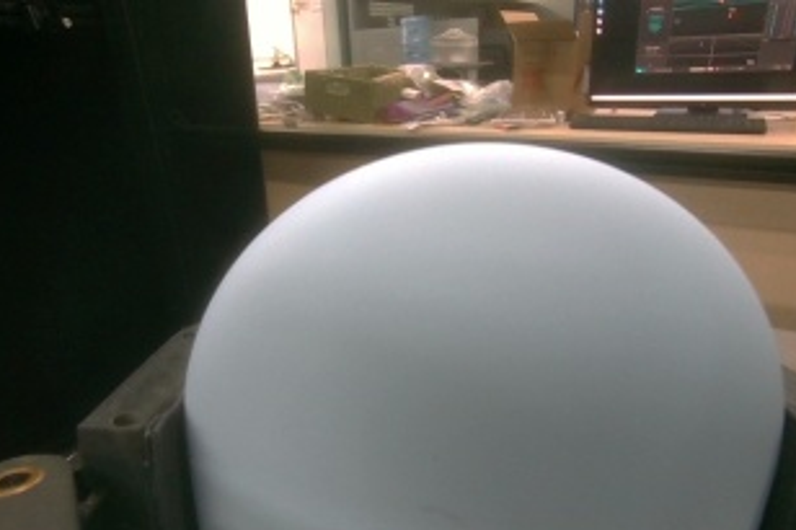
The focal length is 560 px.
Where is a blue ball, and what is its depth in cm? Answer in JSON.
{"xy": [484, 389], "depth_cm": 6.3}
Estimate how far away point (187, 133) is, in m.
1.255
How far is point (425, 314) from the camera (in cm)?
6.5
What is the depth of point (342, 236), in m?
0.070
